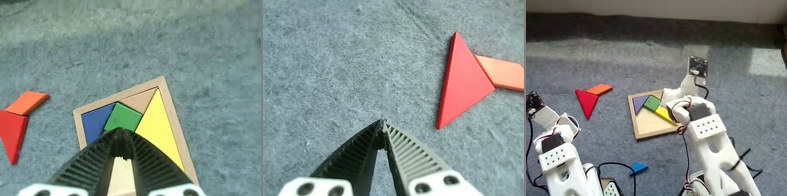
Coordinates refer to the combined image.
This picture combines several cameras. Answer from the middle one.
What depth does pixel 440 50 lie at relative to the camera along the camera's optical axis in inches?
7.18

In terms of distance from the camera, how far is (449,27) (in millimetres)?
185

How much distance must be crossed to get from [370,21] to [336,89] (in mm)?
74

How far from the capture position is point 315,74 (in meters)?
0.167

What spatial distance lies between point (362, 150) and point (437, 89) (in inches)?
4.12

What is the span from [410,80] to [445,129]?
0.057 meters

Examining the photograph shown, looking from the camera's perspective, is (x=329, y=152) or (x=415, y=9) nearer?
(x=329, y=152)

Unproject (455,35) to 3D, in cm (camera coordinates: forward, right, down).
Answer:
(17.6, 5.9, -6.0)

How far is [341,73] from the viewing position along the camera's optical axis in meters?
0.170

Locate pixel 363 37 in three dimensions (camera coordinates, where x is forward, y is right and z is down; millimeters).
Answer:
(177, -28, -58)

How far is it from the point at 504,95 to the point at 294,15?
0.709 feet

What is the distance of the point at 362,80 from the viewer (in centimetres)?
17.1

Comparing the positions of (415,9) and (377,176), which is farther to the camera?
(415,9)

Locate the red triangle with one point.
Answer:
[463,81]

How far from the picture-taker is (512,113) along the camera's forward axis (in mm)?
182

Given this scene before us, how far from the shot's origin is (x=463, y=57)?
0.571 ft

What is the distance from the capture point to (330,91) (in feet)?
0.547
